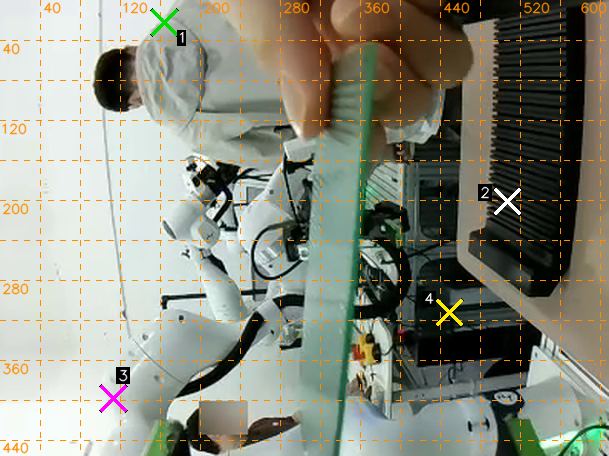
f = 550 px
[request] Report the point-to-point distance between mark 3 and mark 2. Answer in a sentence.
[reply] A string stretched from mark 3 to mark 2 would measure 0.61 metres.
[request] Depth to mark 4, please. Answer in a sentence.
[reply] From where the picture was taken, mark 4 is about 2.07 metres away.
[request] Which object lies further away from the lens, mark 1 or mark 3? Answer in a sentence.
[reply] For mark 1 versus mark 3, the deeper object is mark 1.
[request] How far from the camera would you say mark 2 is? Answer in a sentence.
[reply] Along the camera's viewing axis, mark 2 is 0.67 metres out.
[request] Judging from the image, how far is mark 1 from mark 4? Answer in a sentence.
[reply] The distance separating mark 1 and mark 4 is roughly 1.48 metres.
